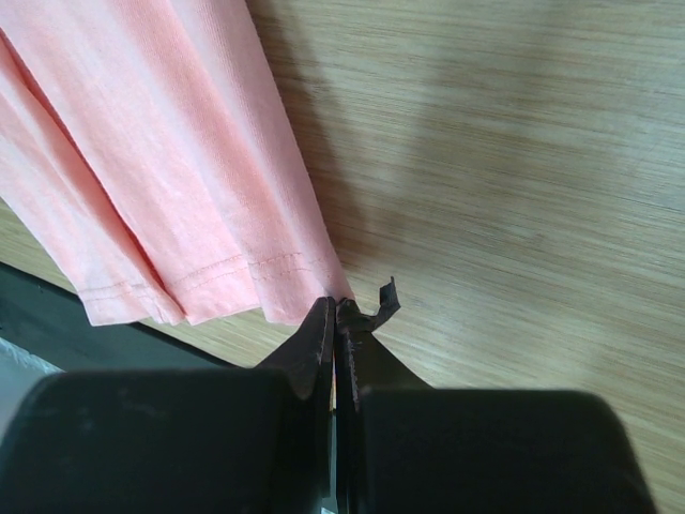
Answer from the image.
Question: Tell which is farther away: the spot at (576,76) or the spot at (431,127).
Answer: The spot at (431,127).

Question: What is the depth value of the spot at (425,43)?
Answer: 11.5 centimetres.

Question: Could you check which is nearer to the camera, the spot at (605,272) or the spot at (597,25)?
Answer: The spot at (597,25).

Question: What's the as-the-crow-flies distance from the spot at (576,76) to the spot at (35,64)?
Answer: 21.3 centimetres.

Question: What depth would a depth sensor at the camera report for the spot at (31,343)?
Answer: 38.1 centimetres.

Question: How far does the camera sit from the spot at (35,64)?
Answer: 18.3 centimetres.

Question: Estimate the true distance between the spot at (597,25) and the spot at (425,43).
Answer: 4.1 centimetres.

